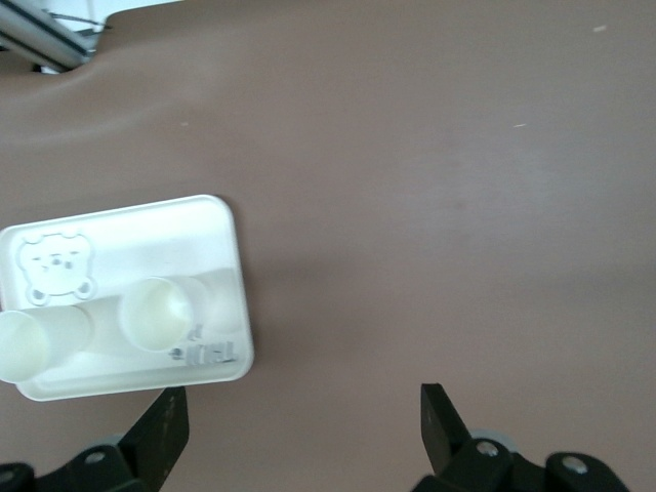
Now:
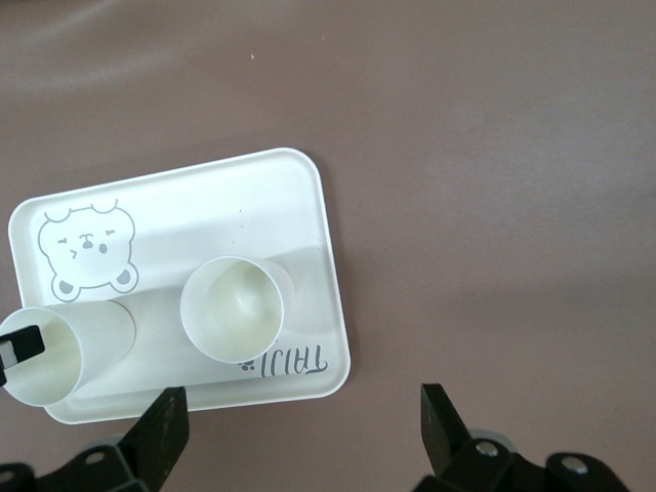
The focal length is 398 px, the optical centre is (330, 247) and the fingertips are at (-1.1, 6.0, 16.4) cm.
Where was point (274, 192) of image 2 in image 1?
[198, 226]
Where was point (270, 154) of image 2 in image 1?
[193, 198]
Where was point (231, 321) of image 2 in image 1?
[161, 324]
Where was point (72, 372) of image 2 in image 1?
[40, 359]
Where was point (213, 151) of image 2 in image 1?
[154, 193]
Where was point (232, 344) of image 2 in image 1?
[160, 341]
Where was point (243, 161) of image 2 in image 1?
[174, 203]
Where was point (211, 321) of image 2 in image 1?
[146, 323]
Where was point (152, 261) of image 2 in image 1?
[106, 276]
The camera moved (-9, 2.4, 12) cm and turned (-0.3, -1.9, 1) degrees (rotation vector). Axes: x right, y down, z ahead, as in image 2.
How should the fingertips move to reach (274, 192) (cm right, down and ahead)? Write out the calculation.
Match in image 1: (198, 226)
Lens distortion: small
Corrected for the turn = (198, 226) rotated by (0.3, 1.9, -1) degrees = (212, 226)
Parallax in x = 212 − 274 = -62 px
Pixels from centre = 212 − 330 = -118 px
Depth = (focal length × move right − pixels from centre × move ahead) / parallax = (398 × (-9) − (-118) × 12) / (-62) = (-3582 − (-1416)) / (-62) = -2166 / (-62) = 34.9 cm
Right of the camera = (x − centre x) × depth / focal length = (274 − 330) × 34.9 / 398 = -4.9 cm
Down from the camera = (y − centre y) × depth / focal length = (192 − 247) × 34.9 / 398 = -4.8 cm
From the fingertips = (right, down, depth) − fingertips = (-4.9, -4.8, 34.9) − (-1.1, 6.0, 16.4) = (-3.8, -10.8, 18.5) cm
Is that point where the fingertips would close? no
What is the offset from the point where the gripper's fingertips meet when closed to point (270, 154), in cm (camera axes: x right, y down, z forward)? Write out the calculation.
Match in image 1: (193, 198)
Lens distortion: small
Corrected for the turn = (193, 198) rotated by (0.3, 1.9, -1) degrees = (207, 199)
Parallax in x = 207 − 270 = -63 px
Pixels from centre = 207 − 330 = -123 px
Depth = (focal length × move right − pixels from centre × move ahead) / parallax = (398 × (-9) − (-123) × 12) / (-63) = (-3582 − (-1476)) / (-63) = -2106 / (-63) = 33.4 cm
Right of the camera = (x − centre x) × depth / focal length = (270 − 330) × 33.4 / 398 = -5.0 cm
Down from the camera = (y − centre y) × depth / focal length = (154 − 247) × 33.4 / 398 = -7.8 cm
From the fingertips = (right, down, depth) − fingertips = (-5.0, -7.8, 33.4) − (-1.1, 6.0, 16.4) = (-3.9, -13.8, 17.0) cm
Is that point where the fingertips would close? no
